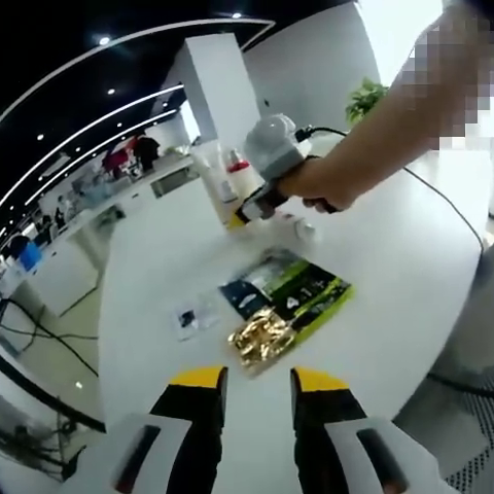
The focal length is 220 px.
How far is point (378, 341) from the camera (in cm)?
18.2
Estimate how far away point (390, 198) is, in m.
0.389
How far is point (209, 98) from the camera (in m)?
1.952
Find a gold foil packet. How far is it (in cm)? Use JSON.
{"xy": [267, 334], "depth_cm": 22.2}
